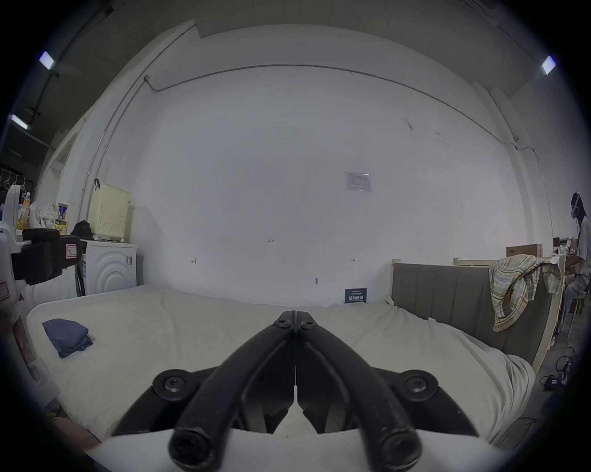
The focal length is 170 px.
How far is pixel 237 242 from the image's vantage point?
1280 millimetres

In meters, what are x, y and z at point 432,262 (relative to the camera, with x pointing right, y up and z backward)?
(1.258, -0.240, -1.273)

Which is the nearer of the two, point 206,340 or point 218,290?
point 206,340

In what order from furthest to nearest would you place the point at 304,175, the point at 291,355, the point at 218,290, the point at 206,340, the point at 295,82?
the point at 295,82 → the point at 304,175 → the point at 218,290 → the point at 206,340 → the point at 291,355

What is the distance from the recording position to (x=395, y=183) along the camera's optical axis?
1.351 metres

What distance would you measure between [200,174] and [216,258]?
0.760 m

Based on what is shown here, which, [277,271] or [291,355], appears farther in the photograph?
[277,271]

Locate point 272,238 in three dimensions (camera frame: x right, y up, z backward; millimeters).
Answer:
(-169, -16, -1286)

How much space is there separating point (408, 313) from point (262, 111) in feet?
6.681

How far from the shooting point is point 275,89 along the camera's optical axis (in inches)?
57.68

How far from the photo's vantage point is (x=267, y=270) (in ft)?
4.125

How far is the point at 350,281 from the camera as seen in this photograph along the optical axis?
1.253 m

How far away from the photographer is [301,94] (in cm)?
145.5

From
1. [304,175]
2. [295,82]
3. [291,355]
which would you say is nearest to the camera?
[291,355]

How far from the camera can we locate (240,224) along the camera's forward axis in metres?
1.297

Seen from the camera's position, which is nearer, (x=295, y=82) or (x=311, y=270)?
(x=311, y=270)

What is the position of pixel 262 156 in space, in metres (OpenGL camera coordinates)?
(-0.275, 0.670, -1.360)

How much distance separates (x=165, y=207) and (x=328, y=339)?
1.764 metres

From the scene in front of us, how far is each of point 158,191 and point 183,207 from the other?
405mm

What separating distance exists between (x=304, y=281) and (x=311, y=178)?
80.7 cm

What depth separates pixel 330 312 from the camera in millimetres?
992

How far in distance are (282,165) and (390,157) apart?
101.3 centimetres

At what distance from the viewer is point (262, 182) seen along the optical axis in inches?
52.56
